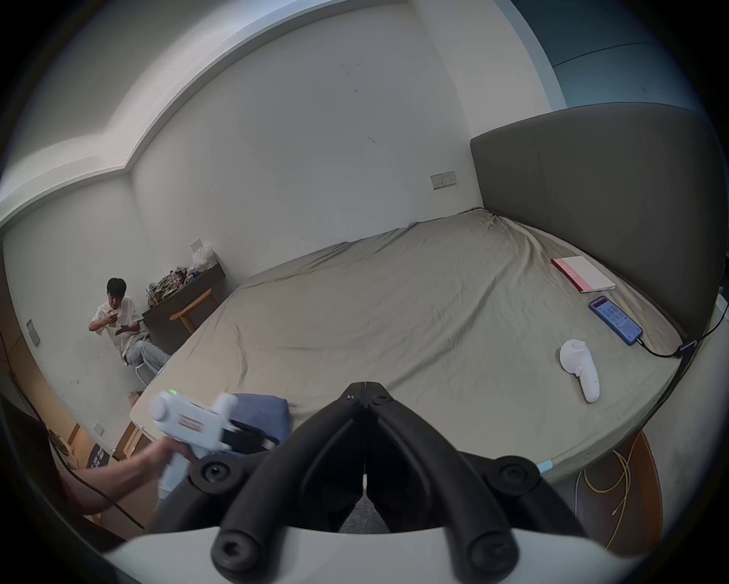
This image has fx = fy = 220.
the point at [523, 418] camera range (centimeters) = 24
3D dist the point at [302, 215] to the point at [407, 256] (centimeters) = 93
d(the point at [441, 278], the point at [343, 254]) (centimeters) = 74
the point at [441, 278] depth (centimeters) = 70
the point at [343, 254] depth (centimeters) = 130
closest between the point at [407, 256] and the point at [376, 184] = point at [407, 256]
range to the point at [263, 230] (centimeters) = 155
